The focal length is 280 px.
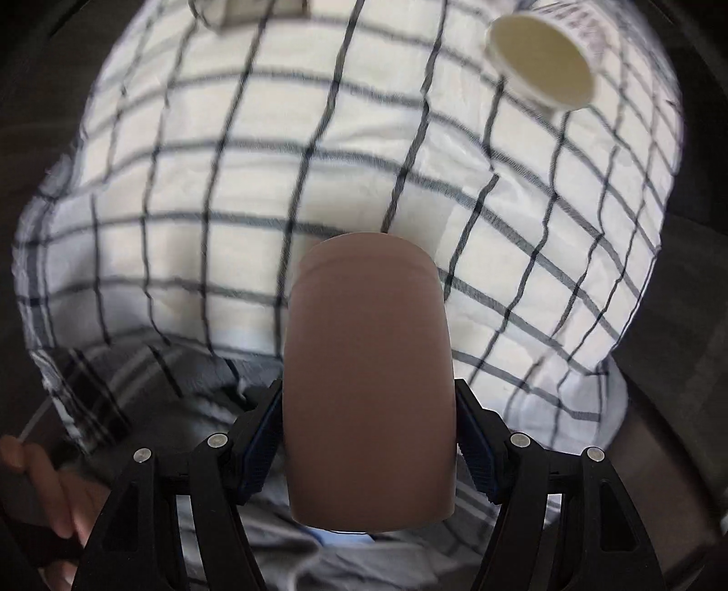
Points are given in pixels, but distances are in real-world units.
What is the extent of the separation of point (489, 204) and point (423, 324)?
0.380 feet

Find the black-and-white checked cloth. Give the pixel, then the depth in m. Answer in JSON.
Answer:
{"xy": [255, 182], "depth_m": 0.153}

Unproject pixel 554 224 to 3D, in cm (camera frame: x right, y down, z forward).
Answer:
(13.8, -6.5, 16.7)

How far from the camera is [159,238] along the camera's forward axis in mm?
162

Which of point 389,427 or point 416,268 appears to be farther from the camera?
point 416,268

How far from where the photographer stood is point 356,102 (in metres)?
0.13

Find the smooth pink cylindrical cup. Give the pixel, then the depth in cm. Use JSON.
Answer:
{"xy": [369, 359], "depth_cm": 8.6}

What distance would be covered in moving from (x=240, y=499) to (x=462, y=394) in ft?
0.27

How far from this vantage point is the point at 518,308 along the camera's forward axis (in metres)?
0.20

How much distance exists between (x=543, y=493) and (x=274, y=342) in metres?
0.19

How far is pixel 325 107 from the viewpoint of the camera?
0.443 ft

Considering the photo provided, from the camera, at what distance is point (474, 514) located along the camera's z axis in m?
0.21

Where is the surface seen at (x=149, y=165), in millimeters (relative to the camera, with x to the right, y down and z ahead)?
(-159, -107, 137)

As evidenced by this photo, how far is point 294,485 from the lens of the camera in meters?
0.08

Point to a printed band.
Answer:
[542,68]

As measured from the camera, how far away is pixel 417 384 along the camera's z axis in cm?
8.5

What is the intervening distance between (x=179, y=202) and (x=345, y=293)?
0.500 ft

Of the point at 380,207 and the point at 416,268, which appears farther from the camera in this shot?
the point at 380,207

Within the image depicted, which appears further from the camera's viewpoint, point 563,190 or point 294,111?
point 563,190

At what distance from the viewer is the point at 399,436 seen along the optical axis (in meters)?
0.08
